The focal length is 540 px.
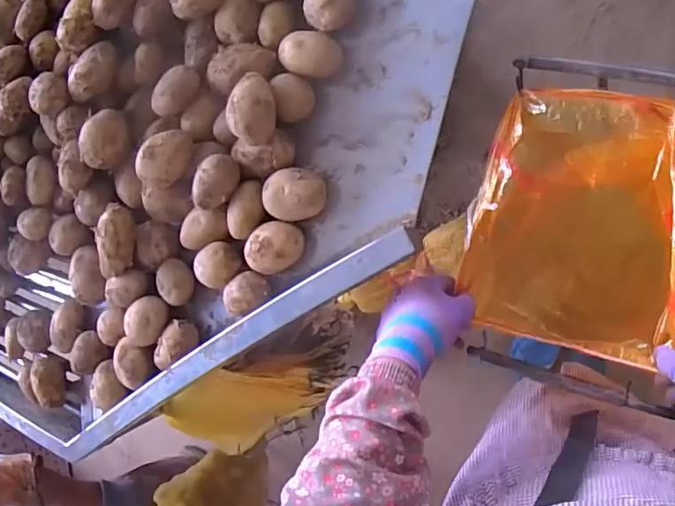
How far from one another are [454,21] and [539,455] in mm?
445

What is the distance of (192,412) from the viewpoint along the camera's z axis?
78.7 centimetres

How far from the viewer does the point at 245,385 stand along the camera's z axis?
0.719m

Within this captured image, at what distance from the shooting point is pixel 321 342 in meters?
0.769

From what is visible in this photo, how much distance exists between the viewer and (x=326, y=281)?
0.493m

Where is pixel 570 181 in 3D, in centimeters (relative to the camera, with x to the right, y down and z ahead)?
(25.4, -8.4, 56.0)

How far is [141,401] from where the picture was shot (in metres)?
0.576

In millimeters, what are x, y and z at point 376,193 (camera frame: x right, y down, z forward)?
(37, -58, 535)

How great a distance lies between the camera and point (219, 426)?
2.746 ft

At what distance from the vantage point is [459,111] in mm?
1250

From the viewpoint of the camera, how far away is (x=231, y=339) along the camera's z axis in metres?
0.535

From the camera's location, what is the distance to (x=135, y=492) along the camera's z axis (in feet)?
2.533

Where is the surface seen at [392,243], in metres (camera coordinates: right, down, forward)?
(0.048, -0.008, 0.477)
